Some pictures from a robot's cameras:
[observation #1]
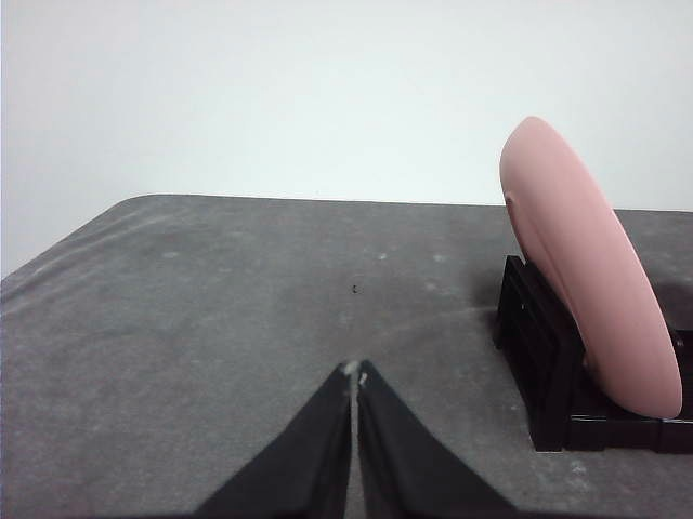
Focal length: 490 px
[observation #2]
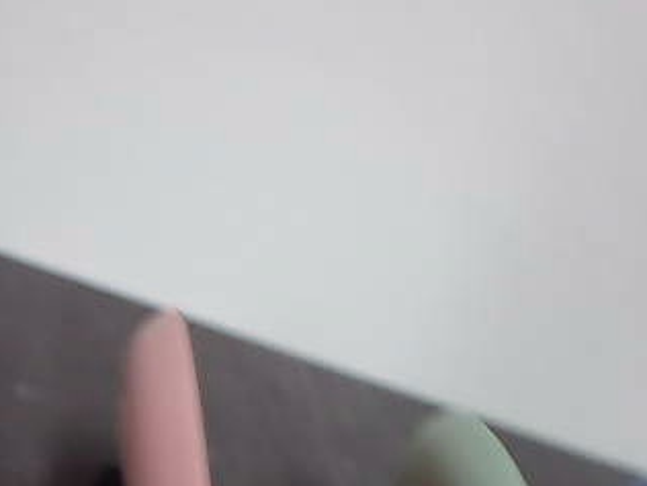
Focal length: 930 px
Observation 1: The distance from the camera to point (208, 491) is 27.1cm.
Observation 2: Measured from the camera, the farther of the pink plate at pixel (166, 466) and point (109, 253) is point (109, 253).
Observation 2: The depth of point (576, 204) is 86.7cm.
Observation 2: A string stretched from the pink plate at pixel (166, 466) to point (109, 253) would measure 49.7cm.
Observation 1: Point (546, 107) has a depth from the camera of 67.9cm.
